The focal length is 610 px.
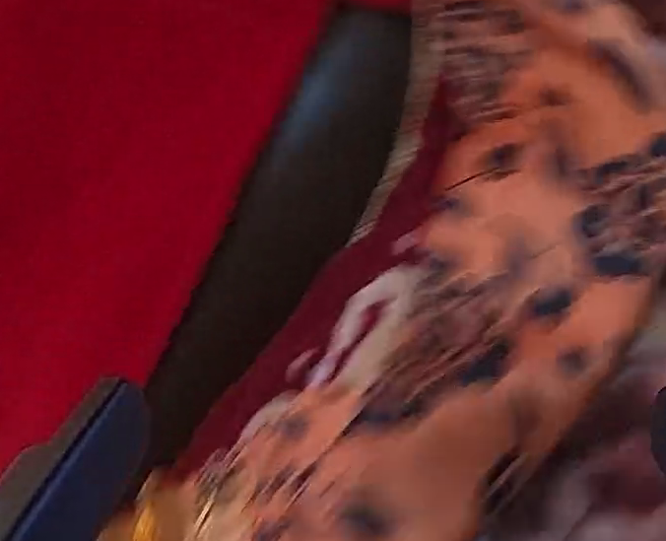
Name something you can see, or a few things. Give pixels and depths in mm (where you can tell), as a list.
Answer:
- blouse [482,345]
- cushion [68,118]: 470 mm

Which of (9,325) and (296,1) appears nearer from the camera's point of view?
(296,1)

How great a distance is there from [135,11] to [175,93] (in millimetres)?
78

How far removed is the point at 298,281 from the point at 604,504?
1.017ft

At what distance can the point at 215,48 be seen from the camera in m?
0.434

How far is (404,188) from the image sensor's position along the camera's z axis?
0.370 m

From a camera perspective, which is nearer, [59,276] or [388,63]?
[388,63]

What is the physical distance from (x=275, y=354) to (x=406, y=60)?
0.734 ft

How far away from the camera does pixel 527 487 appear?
20.4 centimetres

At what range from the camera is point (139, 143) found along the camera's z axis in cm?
46.3

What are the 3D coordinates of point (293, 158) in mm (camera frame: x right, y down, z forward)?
(-30, -82, 442)

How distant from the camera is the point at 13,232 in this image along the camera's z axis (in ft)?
1.668

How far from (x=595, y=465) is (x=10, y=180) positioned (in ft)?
1.689

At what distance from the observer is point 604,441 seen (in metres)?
0.188

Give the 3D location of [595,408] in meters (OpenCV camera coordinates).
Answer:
(0.091, 0.051, 0.196)

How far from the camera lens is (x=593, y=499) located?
0.600ft

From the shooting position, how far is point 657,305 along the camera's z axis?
0.638ft
